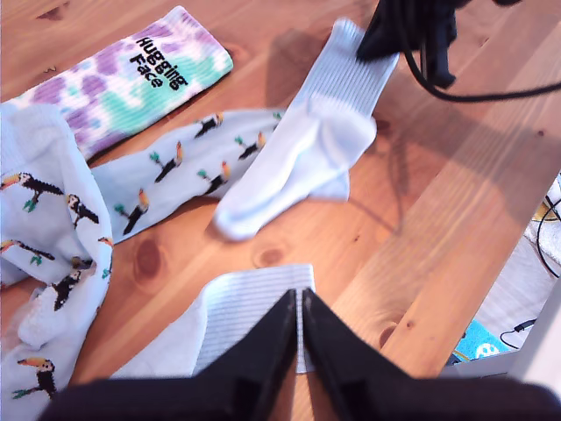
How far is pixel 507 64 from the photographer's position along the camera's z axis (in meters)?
0.410

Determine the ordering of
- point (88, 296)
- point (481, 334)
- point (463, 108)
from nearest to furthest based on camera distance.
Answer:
point (88, 296) < point (463, 108) < point (481, 334)

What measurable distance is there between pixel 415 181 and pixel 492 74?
0.165 meters

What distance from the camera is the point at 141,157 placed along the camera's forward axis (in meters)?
0.279

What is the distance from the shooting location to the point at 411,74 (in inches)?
14.79

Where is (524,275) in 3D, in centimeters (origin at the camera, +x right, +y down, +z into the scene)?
(75.2, 19.1, 126.0)

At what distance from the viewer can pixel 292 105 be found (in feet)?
1.028

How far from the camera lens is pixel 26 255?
0.734 ft

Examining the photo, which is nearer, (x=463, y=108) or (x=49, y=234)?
(x=49, y=234)

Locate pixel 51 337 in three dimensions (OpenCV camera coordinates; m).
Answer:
(-0.124, 0.064, 0.210)

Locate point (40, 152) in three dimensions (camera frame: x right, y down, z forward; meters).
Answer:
(-0.152, -0.039, 0.247)

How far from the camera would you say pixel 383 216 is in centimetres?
31.3

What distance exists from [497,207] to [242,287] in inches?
9.02

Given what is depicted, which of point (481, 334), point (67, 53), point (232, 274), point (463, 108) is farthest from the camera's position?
point (481, 334)

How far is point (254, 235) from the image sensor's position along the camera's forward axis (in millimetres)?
284

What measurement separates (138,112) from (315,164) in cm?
13.7

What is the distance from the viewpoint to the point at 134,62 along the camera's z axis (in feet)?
1.005

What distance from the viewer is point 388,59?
36.2 centimetres

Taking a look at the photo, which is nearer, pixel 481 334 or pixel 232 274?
pixel 232 274

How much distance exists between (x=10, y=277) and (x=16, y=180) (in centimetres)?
5.7

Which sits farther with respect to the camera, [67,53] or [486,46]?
[486,46]

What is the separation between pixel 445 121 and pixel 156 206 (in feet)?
0.865

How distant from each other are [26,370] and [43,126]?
15.4 centimetres
